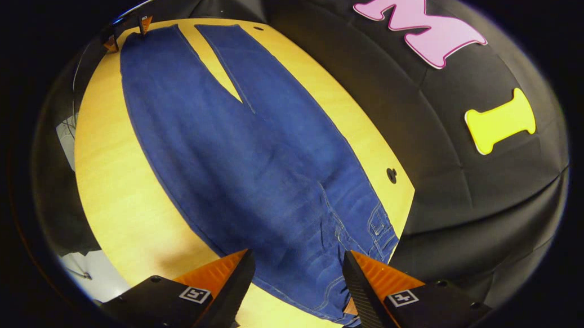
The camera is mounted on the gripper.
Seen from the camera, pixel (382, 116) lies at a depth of 54 centimeters.
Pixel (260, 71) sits 35 centimeters from the camera.
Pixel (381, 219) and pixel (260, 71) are 47 centimeters apart.
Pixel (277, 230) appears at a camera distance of 21 centimeters.
